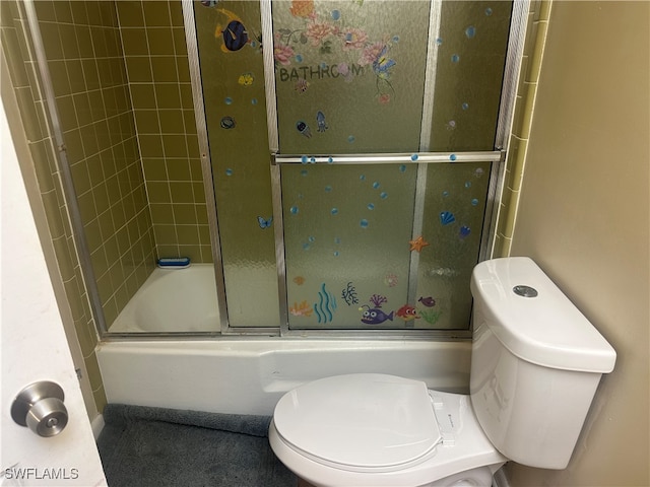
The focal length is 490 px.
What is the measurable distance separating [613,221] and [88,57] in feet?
6.08

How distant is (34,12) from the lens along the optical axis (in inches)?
57.7

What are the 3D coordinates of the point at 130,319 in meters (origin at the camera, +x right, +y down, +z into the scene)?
(-0.82, 0.32, 2.05)

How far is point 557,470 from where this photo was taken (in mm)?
1285

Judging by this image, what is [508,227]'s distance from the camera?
5.30 feet

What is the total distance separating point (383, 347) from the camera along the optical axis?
182cm

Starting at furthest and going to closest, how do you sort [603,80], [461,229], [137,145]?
[137,145]
[461,229]
[603,80]

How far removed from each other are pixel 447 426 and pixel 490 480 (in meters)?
0.21

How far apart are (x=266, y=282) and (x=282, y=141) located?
537 mm

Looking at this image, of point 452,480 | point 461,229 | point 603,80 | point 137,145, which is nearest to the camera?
point 603,80

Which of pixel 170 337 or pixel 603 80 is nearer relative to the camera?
pixel 603 80

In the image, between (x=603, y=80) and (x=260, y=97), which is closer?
(x=603, y=80)

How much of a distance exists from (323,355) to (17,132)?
1.23 m

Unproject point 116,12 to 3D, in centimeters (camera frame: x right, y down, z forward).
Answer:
(-91, -101, 212)

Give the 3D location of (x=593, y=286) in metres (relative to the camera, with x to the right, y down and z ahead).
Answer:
(0.63, 0.10, 1.13)

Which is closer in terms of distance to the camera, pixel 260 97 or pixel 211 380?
pixel 260 97

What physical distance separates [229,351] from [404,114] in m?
1.05

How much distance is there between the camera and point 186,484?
1688 millimetres

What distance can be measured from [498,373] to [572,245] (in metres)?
0.38

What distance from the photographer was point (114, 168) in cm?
207

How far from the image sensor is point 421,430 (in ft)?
4.51

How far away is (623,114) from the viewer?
1.03 m

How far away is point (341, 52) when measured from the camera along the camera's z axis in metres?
1.48
